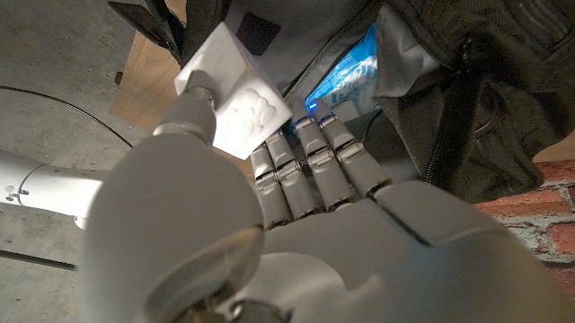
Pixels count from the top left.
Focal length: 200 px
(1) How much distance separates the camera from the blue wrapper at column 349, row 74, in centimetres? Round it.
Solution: 26 centimetres
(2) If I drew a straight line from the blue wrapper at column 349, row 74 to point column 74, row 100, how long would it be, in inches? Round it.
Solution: 33 inches
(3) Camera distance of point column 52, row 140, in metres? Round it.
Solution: 0.59 metres
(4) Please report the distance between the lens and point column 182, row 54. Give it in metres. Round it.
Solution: 0.26 metres
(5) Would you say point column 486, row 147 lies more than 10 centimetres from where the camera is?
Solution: yes
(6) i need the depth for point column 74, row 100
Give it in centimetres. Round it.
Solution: 64 centimetres
